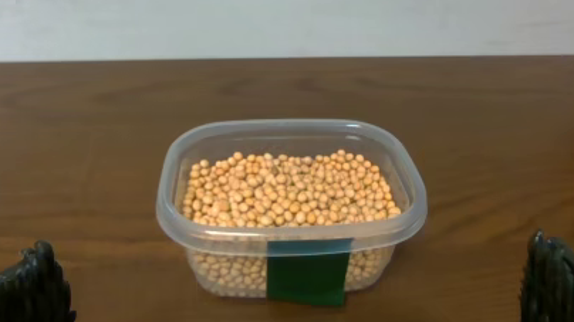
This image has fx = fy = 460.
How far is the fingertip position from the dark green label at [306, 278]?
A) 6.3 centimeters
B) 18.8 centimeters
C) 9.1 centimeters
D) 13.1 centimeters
B)

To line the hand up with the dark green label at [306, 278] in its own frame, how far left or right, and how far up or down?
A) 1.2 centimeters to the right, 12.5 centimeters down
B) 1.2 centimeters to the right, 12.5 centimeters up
A)

